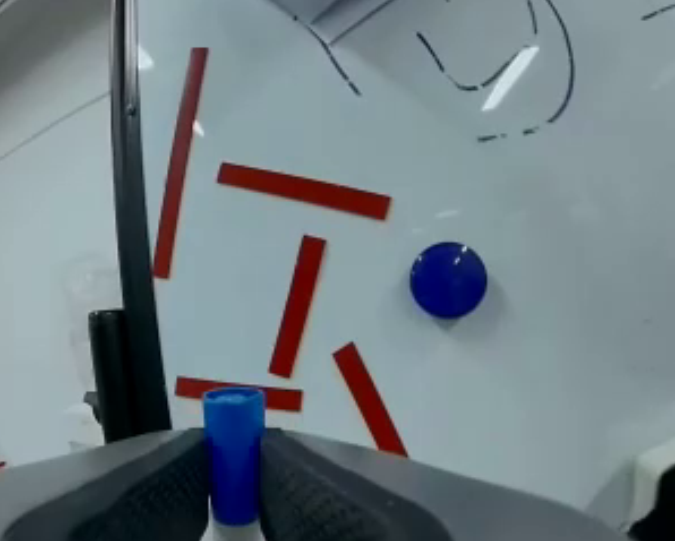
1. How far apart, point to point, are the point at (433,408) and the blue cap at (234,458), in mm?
About 84 millimetres
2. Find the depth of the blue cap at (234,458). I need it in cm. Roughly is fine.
About 10 centimetres
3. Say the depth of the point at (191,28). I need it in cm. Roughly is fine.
About 16 centimetres
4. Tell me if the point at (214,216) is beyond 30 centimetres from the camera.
Nope
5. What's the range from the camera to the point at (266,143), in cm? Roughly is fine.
About 15 centimetres
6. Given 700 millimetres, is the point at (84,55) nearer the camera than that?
Nope
